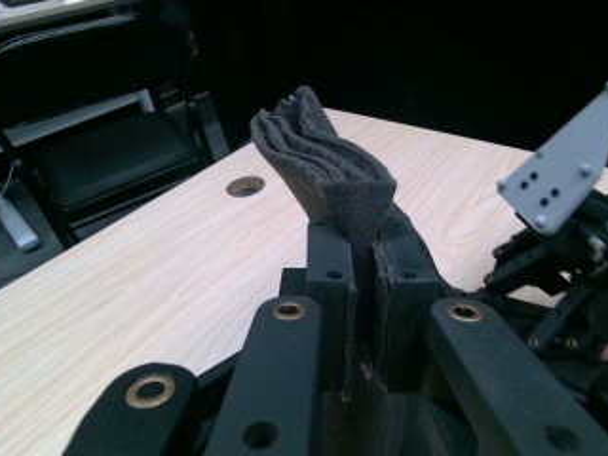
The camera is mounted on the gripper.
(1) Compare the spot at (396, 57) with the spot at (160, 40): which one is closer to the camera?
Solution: Closer: the spot at (160, 40)
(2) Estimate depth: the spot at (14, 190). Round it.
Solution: 182 centimetres.
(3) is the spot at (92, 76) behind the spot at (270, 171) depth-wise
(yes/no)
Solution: yes
